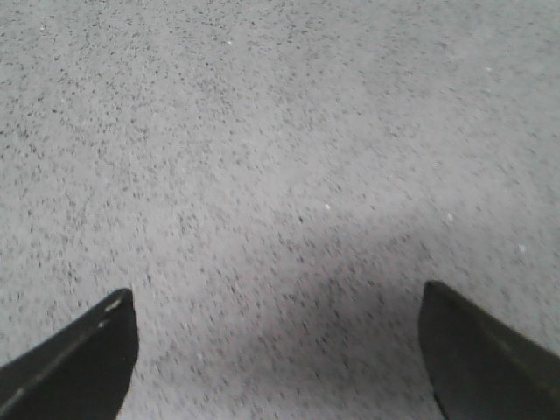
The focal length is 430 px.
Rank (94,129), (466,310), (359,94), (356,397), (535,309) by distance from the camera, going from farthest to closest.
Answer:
(359,94), (94,129), (535,309), (356,397), (466,310)

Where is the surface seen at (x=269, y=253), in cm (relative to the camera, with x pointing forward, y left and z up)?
(26.0, 0.5, -3.2)

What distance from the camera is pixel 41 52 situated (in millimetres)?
305

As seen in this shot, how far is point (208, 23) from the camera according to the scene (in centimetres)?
32.2

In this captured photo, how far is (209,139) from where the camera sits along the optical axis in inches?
11.30

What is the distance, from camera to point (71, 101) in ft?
0.958

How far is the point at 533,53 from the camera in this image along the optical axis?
326 mm

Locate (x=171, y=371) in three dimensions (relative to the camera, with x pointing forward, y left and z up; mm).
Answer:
(234, 57, -93)

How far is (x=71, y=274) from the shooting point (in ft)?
0.820

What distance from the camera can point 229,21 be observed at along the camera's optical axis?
1.062ft

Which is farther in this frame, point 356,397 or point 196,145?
point 196,145

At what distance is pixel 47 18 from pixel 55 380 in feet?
1.037

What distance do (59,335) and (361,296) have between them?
19.1 cm

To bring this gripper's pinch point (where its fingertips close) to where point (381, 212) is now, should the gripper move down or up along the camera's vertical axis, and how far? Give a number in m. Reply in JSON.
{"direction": "up", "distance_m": 0.024}

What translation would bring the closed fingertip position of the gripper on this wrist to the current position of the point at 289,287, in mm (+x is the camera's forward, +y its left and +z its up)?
(137, -4, -20)

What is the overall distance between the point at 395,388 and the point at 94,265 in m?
0.184

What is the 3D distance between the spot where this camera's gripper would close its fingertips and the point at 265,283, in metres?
0.138

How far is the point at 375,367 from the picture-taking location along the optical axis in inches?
9.44

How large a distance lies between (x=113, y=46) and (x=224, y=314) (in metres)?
0.205

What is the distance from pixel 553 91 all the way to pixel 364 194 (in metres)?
0.166

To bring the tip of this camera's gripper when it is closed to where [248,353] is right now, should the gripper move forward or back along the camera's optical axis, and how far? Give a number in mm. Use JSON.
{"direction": "forward", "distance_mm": 123}

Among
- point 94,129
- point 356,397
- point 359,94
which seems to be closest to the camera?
point 356,397

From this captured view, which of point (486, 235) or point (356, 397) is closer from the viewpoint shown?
point (356, 397)

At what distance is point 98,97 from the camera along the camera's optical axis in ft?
0.965

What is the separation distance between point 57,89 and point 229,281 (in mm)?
177

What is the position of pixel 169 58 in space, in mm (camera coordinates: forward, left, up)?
(309, 77, 101)

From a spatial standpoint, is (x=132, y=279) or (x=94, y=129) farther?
(x=94, y=129)
